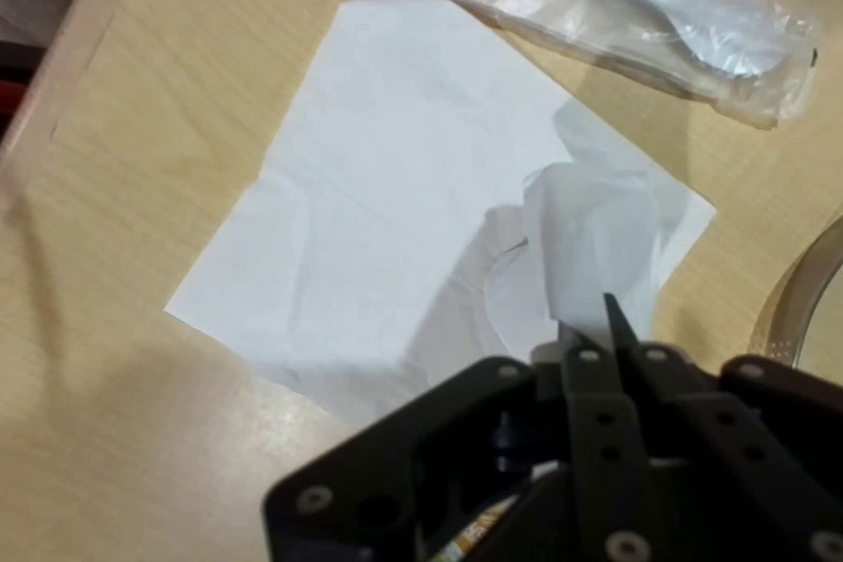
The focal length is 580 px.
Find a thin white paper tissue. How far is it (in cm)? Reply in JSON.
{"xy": [338, 287], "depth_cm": 30.0}
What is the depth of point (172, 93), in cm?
27.4
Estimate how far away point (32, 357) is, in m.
0.304
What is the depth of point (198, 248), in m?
0.293
